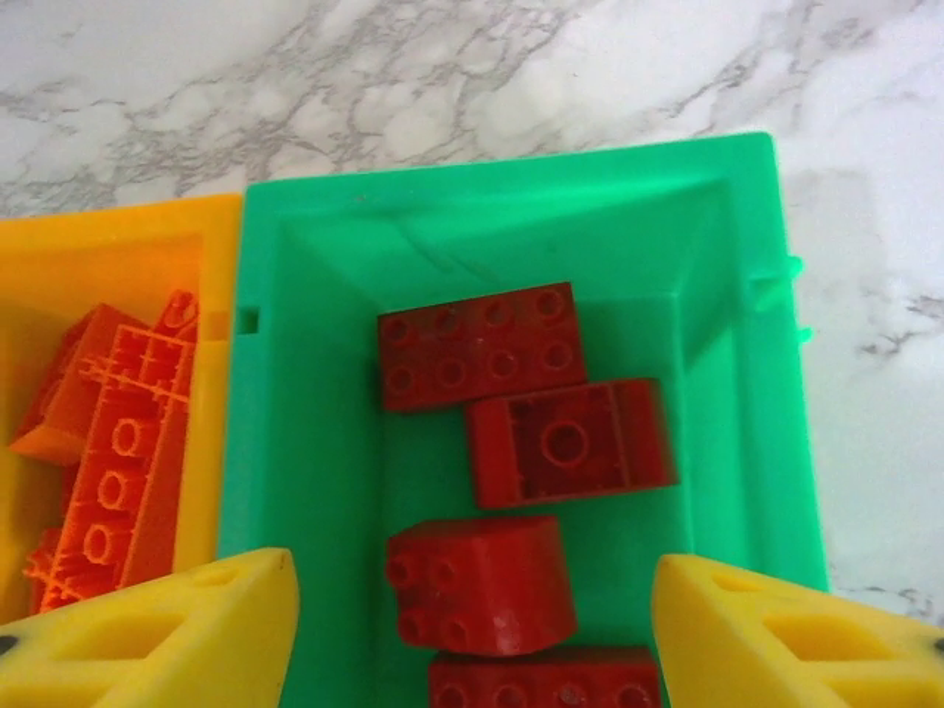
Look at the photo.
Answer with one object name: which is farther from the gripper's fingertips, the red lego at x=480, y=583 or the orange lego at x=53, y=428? the orange lego
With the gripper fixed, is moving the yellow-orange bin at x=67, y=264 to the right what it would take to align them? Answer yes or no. yes
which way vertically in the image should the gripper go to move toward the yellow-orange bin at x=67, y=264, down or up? up
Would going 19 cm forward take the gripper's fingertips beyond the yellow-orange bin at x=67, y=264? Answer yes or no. yes
